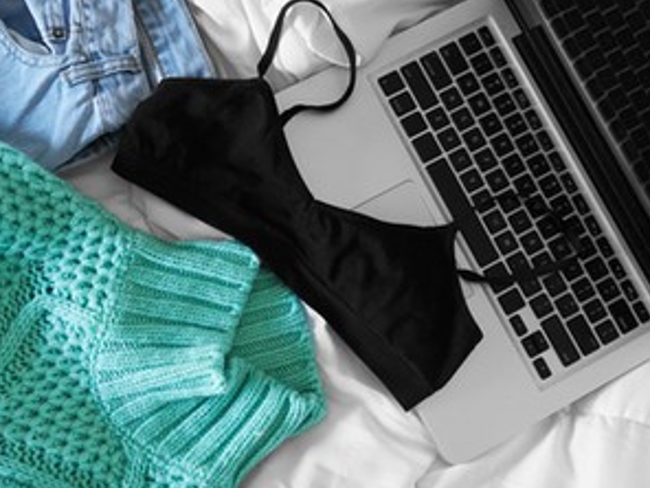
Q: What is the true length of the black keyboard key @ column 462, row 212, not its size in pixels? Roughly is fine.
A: 0.1 metres
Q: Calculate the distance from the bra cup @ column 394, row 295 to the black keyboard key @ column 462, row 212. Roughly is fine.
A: 0.1 metres
